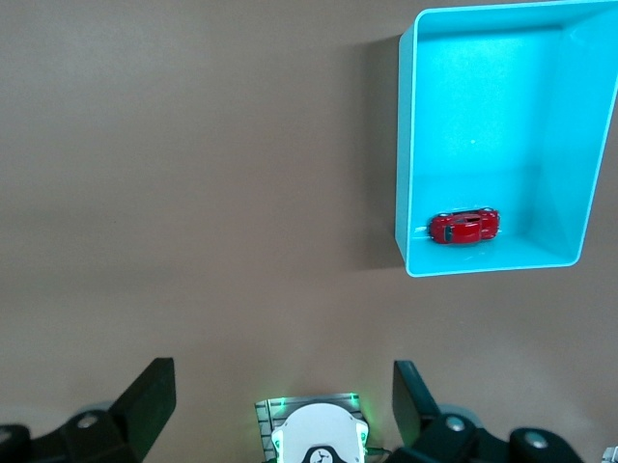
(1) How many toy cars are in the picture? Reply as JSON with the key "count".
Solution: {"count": 1}
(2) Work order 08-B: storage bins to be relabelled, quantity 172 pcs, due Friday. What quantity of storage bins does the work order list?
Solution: 172 pcs
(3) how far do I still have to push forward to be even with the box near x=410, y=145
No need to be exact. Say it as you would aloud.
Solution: Thirty centimetres.
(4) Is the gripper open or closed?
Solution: The gripper is open.
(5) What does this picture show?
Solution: A small red toy car sits in a bright blue bin on a plain brownish-grey surface, with black gripper fingers and a white device at the bottom edge.
